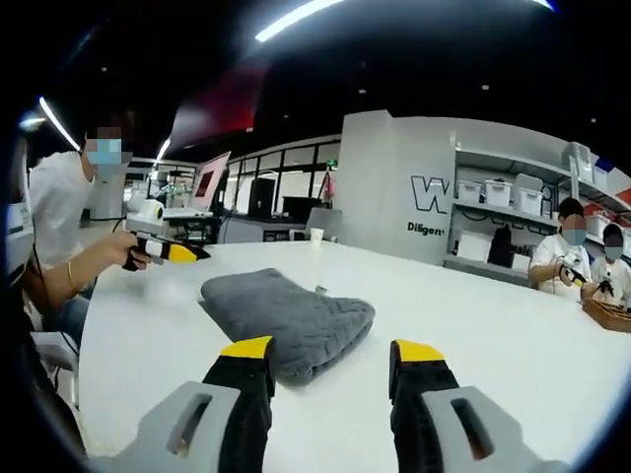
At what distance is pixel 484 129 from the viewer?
2078 mm

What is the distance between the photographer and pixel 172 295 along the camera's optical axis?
303 millimetres

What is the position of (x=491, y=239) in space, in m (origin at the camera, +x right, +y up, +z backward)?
(2.037, 0.055, -1.929)

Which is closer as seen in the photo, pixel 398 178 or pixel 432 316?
pixel 432 316

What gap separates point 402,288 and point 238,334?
1.462 feet

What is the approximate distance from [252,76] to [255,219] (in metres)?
2.319

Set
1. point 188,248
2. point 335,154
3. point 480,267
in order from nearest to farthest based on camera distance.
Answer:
point 188,248
point 480,267
point 335,154

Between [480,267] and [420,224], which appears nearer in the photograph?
[480,267]

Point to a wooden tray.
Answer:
[605,313]

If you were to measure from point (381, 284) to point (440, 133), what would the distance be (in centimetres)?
319.5

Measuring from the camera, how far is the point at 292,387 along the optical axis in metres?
0.172

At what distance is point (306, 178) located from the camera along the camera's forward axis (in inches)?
183.67

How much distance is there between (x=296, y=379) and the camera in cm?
18.4

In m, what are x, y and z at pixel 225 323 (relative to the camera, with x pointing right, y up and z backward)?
(-0.136, -0.109, -0.247)

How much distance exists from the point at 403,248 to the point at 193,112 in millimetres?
3047

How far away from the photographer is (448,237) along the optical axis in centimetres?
205.7

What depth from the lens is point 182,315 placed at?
254 mm

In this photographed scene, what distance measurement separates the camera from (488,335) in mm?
270
